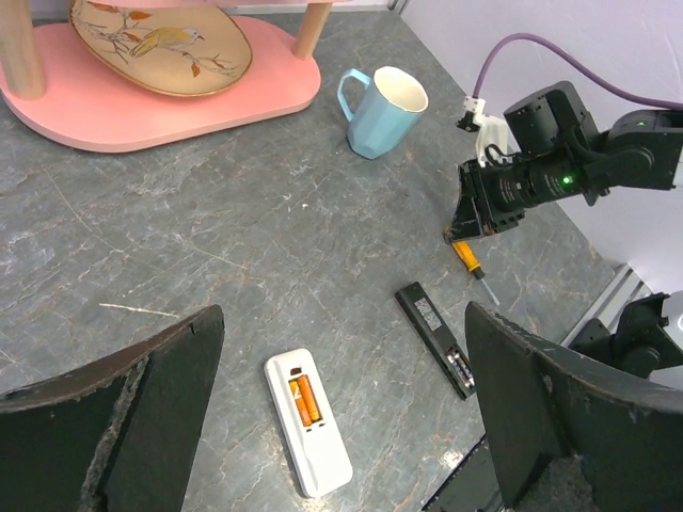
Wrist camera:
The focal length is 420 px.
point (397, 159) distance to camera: 0.66 m
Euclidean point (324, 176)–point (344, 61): 0.27 m
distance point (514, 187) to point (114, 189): 0.44 m
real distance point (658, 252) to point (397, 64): 0.59 m
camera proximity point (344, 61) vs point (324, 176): point (324, 176)
